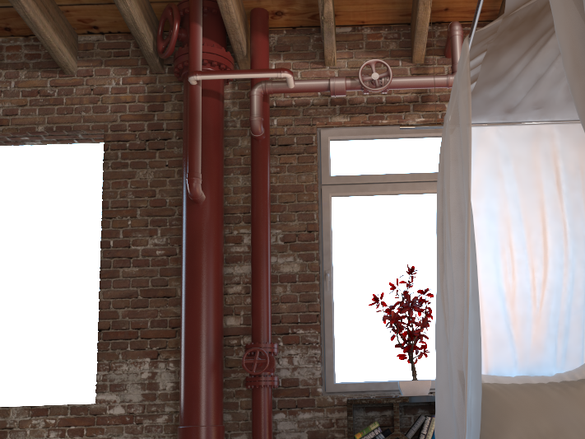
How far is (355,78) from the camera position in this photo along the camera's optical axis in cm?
459

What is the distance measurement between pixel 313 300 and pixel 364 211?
70 centimetres

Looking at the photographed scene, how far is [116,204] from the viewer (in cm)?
493

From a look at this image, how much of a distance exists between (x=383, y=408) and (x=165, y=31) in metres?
2.93

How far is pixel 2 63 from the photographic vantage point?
529 cm

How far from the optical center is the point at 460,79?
2.79 m

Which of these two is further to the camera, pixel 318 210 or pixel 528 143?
pixel 318 210

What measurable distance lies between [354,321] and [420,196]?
3.12 feet

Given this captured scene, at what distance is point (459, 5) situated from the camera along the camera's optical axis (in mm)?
4866

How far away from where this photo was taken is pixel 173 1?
16.1 ft

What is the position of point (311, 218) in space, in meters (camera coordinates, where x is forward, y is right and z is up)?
(4.78, 0.12, 0.00)

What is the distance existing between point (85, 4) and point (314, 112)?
1.59m

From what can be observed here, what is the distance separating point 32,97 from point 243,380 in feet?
7.87

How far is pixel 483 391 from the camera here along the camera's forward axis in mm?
2947

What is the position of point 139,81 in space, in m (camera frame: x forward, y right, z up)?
(5.16, -1.02, 0.92)

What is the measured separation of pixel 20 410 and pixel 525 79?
11.7 feet

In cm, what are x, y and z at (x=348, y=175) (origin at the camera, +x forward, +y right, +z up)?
(493, 38, 30)

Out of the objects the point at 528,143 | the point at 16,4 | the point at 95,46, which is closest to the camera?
the point at 528,143

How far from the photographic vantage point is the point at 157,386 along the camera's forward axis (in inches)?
180

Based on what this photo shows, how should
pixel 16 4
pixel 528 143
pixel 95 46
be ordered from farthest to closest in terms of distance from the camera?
1. pixel 95 46
2. pixel 16 4
3. pixel 528 143

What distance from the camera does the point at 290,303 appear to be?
464 centimetres

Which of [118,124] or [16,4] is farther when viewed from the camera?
[118,124]
